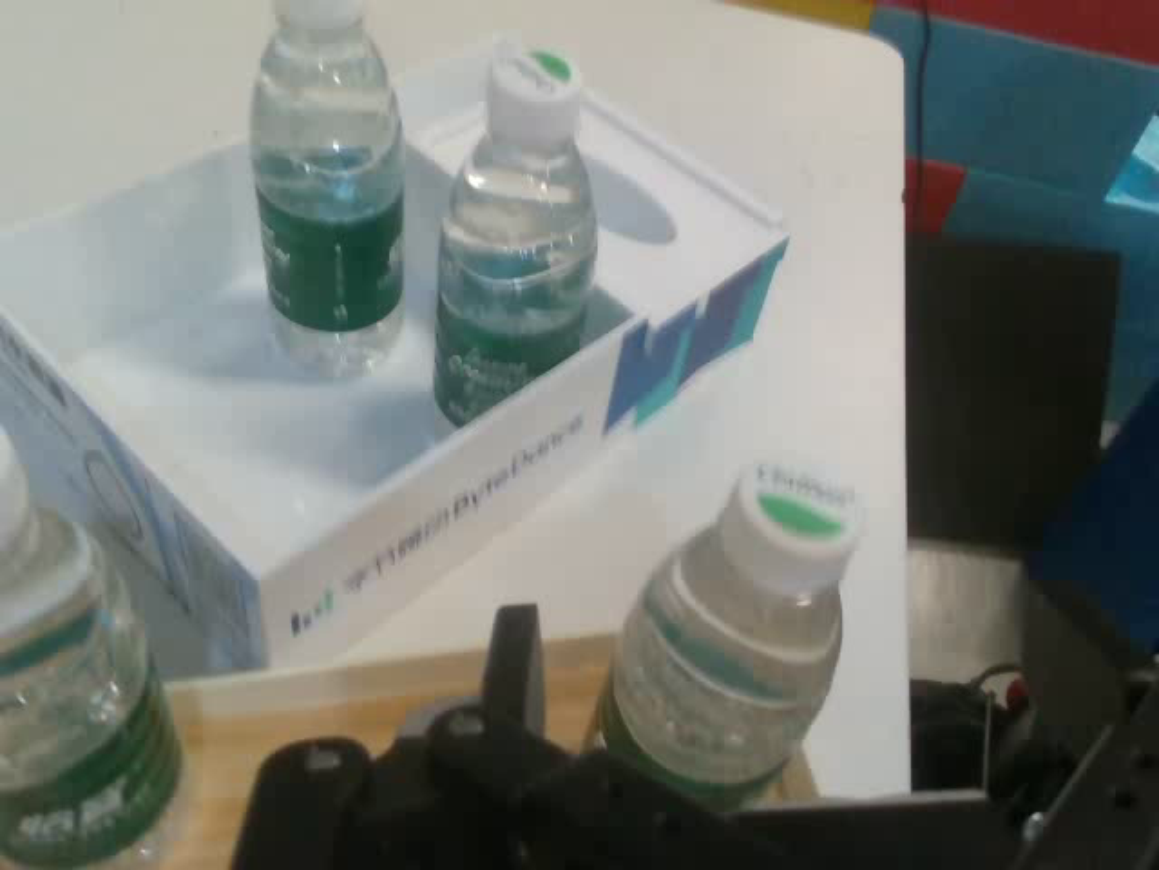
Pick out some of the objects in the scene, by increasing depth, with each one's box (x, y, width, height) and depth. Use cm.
- clear plastic water bottle: [0, 430, 183, 438]; 28.7 cm
- clear plastic water bottle: [594, 464, 266, 346]; 28.8 cm
- clear plastic water bottle: [435, 45, 163, 381]; 38.9 cm
- wooden tray: [163, 636, 652, 234]; 39.4 cm
- clear plastic water bottle: [252, 0, 152, 377]; 41.7 cm
- white cardboard box: [0, 47, 788, 620]; 46.0 cm

